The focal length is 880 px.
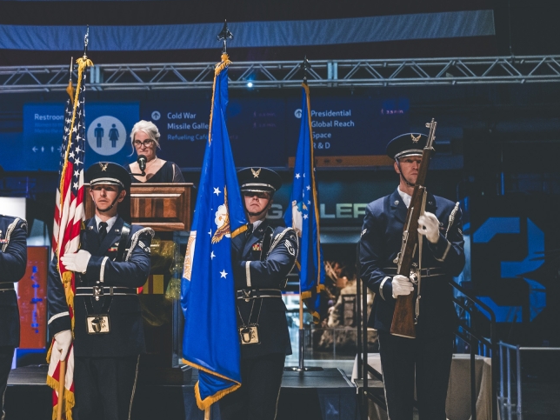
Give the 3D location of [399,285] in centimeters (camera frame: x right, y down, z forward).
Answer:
(59, 38, 453)

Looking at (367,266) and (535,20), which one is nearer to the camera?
(367,266)

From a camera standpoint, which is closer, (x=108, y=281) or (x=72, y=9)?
(x=108, y=281)

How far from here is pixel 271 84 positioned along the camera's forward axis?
11.5 meters

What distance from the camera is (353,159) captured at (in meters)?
11.9

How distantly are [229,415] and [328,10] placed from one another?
7560 mm

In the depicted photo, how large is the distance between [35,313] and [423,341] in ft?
26.2

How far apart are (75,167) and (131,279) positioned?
2.40ft

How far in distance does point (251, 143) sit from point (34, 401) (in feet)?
24.0

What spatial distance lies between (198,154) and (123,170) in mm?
7221

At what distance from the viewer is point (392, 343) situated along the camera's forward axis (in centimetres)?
472

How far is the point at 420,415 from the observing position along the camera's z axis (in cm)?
476

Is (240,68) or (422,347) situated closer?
(422,347)

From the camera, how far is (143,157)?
5.74 m

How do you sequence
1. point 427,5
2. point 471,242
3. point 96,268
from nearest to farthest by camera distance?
1. point 96,268
2. point 427,5
3. point 471,242

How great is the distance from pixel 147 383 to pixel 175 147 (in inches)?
280

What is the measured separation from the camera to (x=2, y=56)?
10990 mm

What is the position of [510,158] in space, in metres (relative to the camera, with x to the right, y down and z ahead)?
(3.95, -0.89, 15.72)

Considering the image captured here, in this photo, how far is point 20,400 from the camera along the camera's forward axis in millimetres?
5248

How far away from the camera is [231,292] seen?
472cm

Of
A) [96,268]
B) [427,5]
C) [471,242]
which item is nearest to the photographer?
[96,268]

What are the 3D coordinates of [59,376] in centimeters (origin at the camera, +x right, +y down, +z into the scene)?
(-118, 89, 469)

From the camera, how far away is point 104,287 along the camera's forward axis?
4.71m
